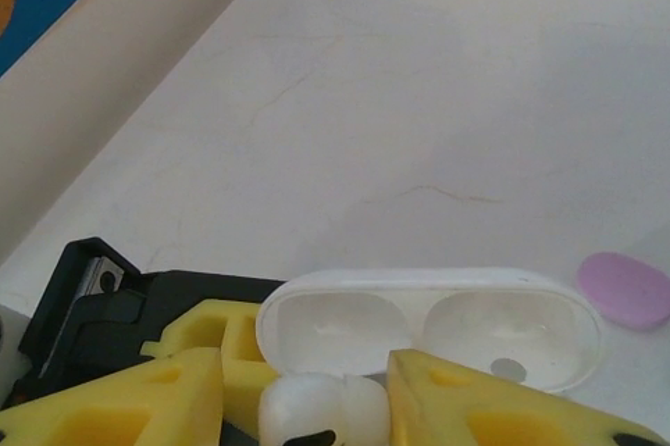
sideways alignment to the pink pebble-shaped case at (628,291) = right: 21.5 cm
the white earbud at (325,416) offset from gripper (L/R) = right: 0.3 cm
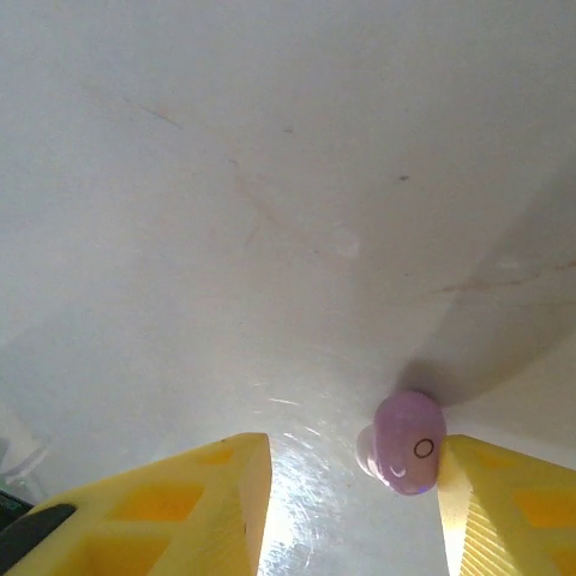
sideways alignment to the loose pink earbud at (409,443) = right: 1.1 cm
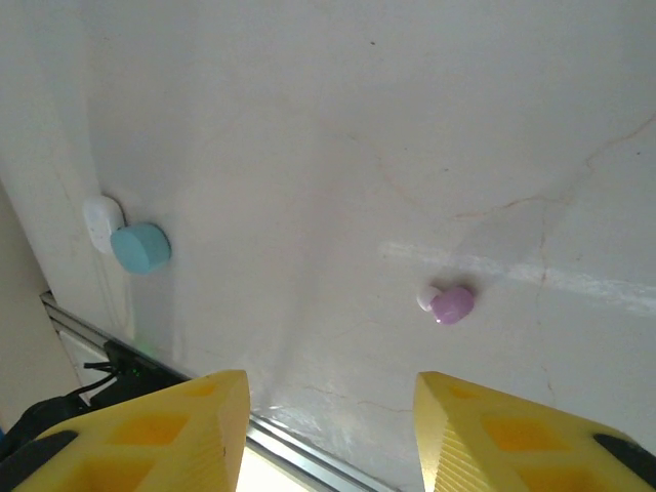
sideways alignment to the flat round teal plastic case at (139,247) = left: 15.5 cm
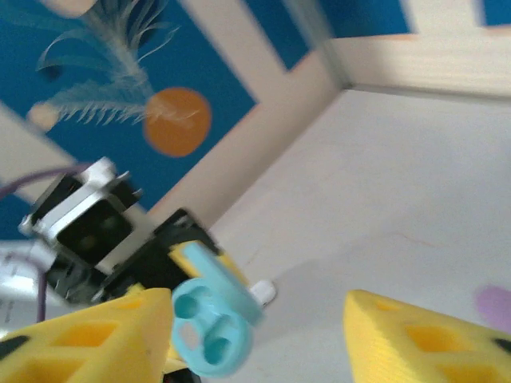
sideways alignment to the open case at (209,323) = left: 2.7 cm
